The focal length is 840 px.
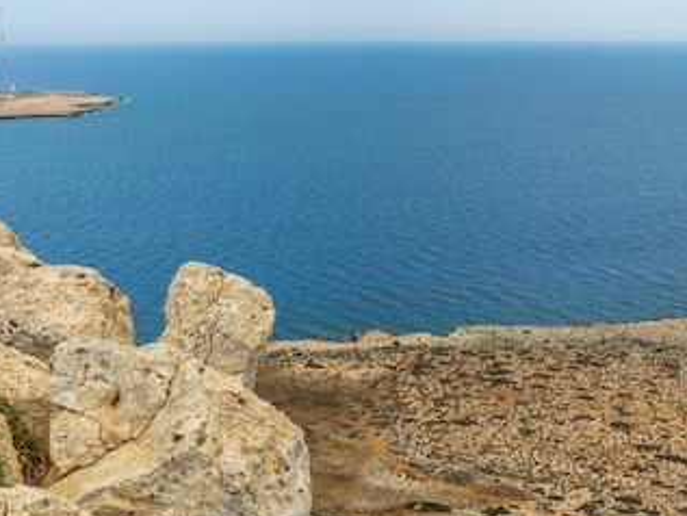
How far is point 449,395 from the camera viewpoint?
4901 centimetres

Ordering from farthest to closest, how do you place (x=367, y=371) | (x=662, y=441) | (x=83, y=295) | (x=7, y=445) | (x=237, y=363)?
(x=367, y=371)
(x=662, y=441)
(x=237, y=363)
(x=83, y=295)
(x=7, y=445)

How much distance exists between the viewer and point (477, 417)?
45.9 metres

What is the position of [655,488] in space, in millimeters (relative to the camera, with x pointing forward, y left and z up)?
(36913, -14096, -10435)

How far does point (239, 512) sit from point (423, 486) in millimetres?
26811

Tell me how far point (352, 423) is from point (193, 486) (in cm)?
3484

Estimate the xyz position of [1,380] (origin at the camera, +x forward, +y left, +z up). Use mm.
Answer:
(14102, 5472, -1982)

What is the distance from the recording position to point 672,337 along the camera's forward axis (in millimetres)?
59386

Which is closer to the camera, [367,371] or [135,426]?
[135,426]

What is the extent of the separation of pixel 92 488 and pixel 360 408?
3704cm

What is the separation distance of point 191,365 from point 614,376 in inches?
1707

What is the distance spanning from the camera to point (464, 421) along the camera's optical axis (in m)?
45.3

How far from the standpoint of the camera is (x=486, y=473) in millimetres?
38419

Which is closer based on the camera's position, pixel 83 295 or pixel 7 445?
pixel 7 445

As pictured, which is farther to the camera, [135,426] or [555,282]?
[555,282]

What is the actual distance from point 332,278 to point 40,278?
59.2m

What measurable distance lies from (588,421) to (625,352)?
13023 millimetres

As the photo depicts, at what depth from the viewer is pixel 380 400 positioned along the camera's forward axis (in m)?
48.7

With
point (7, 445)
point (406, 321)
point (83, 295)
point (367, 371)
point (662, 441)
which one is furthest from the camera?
point (406, 321)

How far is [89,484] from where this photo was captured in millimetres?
11310

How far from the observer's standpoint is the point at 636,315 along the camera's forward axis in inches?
2609

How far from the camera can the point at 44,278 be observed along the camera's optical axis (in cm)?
1694

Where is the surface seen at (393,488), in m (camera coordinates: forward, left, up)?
(36.42, -2.21, -10.02)
